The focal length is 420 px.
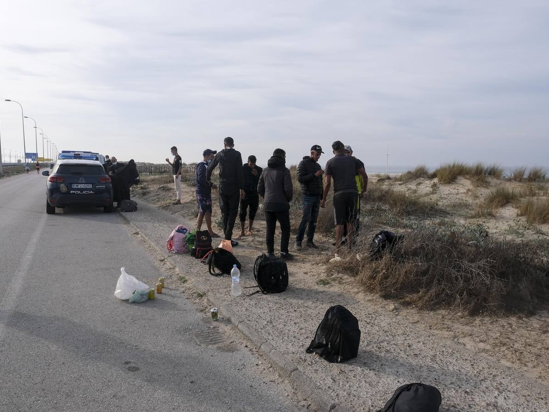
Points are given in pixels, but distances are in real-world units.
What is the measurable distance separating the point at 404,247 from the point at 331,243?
313 centimetres

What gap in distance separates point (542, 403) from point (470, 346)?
98 cm

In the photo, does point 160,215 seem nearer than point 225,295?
No

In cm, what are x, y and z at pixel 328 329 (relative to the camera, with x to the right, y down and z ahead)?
(49, 112, 380)

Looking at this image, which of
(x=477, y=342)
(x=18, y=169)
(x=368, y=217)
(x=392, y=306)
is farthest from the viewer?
(x=18, y=169)

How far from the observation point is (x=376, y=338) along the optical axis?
4.18m

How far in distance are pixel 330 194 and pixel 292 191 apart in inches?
358

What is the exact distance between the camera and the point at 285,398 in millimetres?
3267

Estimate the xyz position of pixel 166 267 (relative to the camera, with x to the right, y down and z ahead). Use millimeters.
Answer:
(-1849, 1052, 7150)

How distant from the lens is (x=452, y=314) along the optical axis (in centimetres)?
477

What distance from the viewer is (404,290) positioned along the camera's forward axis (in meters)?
5.38

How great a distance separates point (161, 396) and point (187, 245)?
483 cm

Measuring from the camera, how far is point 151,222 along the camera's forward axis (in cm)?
1196

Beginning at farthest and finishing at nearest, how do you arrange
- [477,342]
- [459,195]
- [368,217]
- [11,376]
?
[459,195] > [368,217] > [477,342] > [11,376]

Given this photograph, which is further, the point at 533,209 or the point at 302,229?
the point at 533,209

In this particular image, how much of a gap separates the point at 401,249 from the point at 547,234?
6.47 meters

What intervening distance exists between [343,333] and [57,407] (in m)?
2.31

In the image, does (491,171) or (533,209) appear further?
(491,171)

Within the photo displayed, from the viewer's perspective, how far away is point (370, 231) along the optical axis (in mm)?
9715

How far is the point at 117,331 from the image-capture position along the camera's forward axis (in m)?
4.41

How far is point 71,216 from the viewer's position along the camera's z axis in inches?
504

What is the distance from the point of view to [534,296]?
503 cm

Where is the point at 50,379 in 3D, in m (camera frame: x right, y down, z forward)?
(-1.82, 1.41, 3.40)
